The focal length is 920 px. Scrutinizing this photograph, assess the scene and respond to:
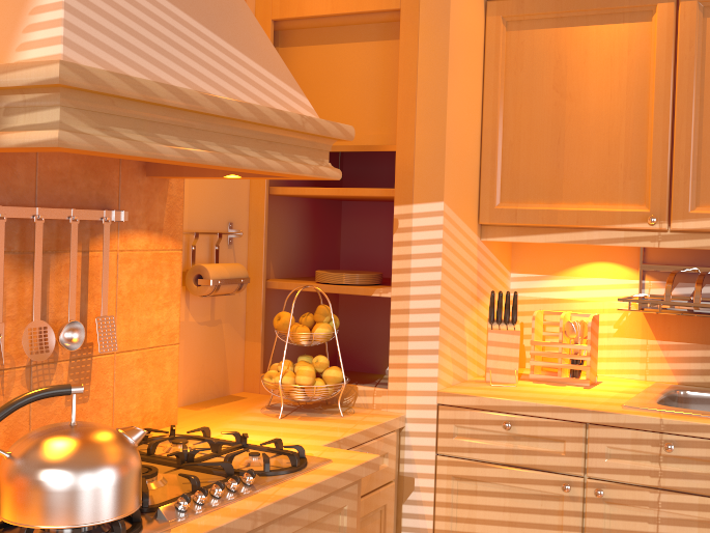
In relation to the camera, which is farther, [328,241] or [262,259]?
[328,241]

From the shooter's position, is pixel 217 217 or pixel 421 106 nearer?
pixel 421 106

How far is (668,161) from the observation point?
263 cm

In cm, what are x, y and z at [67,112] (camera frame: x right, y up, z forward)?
(-46, 25, 150)

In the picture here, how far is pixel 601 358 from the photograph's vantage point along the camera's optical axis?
3.07 m

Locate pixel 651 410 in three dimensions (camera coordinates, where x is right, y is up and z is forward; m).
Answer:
(0.81, -0.39, 2.47)

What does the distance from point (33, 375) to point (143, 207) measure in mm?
514

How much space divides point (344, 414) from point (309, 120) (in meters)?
1.04

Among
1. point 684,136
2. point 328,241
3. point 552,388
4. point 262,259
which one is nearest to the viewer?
point 684,136

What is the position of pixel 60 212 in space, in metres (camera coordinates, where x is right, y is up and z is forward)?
(-0.66, 0.12, 2.11)

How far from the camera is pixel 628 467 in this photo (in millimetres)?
2441

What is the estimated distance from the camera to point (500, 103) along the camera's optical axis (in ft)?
9.46

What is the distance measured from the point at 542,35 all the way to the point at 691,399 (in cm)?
121

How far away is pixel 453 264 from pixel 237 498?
115 centimetres

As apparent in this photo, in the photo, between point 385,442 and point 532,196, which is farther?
point 532,196

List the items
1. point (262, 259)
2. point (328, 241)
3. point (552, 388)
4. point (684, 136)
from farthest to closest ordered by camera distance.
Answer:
point (328, 241)
point (262, 259)
point (552, 388)
point (684, 136)

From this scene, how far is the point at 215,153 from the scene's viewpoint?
1.79 m

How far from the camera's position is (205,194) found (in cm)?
284

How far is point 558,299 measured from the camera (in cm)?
314

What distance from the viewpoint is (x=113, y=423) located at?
92.3 inches

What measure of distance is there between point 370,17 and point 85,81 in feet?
5.03

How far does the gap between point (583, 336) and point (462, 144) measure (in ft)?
2.37

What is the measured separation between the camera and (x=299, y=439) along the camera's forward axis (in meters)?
2.42
